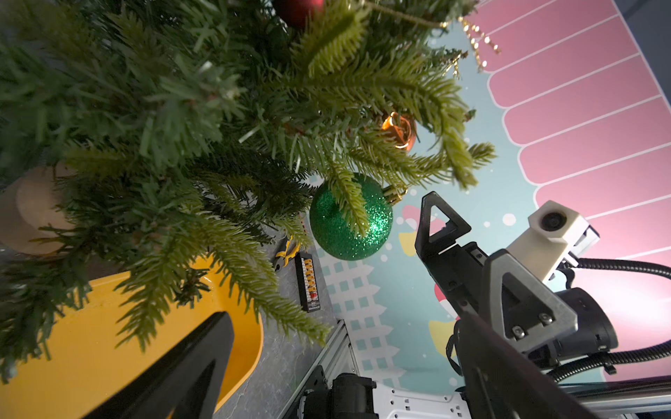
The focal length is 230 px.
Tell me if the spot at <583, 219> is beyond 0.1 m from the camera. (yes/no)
yes
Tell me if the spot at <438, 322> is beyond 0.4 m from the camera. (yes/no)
yes
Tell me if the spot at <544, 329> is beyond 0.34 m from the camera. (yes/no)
no
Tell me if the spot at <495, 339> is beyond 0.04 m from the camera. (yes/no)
yes
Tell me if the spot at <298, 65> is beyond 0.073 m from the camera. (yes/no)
yes
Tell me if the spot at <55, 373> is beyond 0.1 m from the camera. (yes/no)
yes
